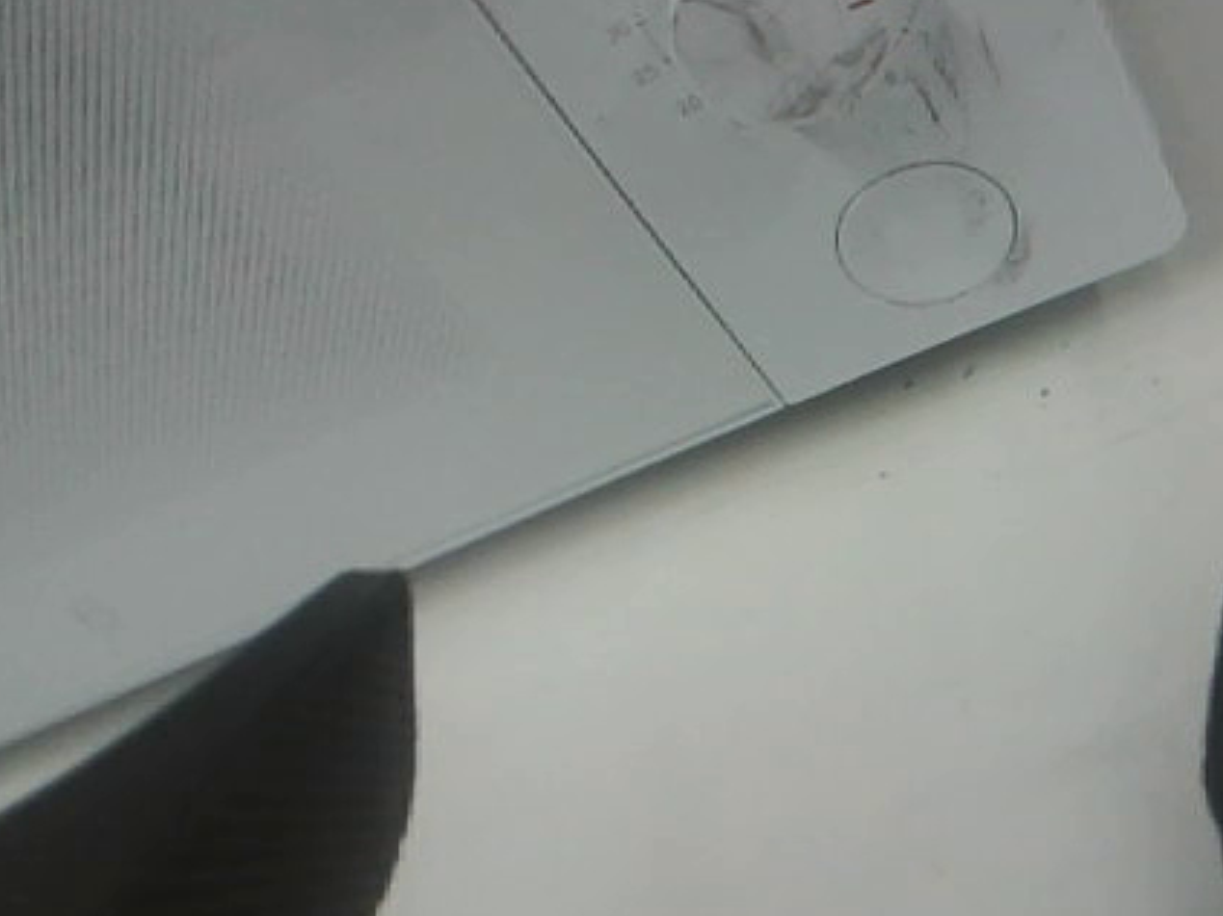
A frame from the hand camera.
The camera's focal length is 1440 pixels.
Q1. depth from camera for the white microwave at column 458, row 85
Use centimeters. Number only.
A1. 25.5

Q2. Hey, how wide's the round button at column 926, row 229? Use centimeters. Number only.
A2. 3.5

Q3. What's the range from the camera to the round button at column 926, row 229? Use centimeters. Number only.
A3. 28.2

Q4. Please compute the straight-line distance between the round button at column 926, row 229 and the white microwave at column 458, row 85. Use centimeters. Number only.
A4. 9.2

